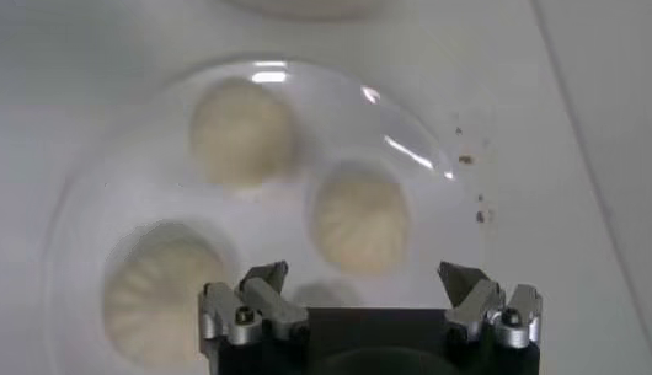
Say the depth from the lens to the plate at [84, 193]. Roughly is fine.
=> 28 centimetres
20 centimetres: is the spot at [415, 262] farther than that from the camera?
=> Yes
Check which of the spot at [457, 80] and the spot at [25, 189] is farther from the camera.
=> The spot at [457, 80]
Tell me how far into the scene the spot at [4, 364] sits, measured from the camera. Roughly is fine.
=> 27 centimetres
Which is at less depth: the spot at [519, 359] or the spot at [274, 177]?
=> The spot at [519, 359]
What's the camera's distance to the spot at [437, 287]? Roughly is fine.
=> 33 centimetres
